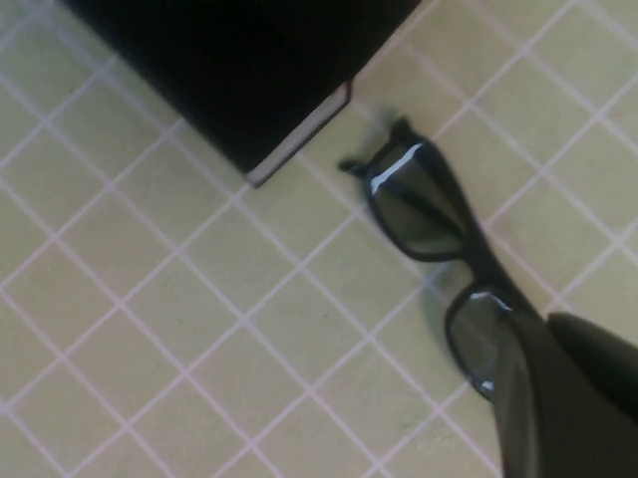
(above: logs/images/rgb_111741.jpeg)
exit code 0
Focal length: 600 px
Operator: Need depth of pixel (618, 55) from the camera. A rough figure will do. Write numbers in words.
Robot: twelve inches
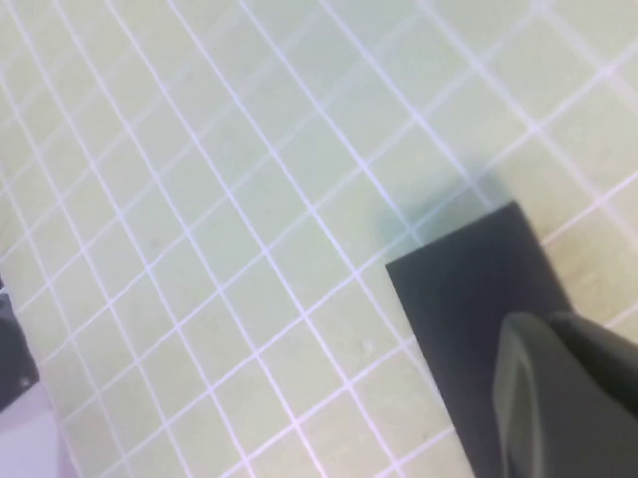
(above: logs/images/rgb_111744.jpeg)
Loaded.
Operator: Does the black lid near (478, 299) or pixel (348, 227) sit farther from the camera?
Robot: pixel (348, 227)
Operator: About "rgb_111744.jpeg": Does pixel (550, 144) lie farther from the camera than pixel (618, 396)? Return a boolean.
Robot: true
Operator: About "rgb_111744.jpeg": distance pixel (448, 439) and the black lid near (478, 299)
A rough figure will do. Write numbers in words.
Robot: three inches
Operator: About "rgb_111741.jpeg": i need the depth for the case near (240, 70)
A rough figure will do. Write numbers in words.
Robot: twelve inches
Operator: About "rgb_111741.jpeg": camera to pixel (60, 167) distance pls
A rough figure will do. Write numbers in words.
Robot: twelve inches
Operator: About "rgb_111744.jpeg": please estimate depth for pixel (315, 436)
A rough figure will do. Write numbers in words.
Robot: thirteen inches
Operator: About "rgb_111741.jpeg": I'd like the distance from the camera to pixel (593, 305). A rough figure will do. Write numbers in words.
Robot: eleven inches
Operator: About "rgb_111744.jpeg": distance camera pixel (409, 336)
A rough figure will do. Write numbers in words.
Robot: thirteen inches
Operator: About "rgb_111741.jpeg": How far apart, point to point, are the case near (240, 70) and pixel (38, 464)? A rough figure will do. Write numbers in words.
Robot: nine inches
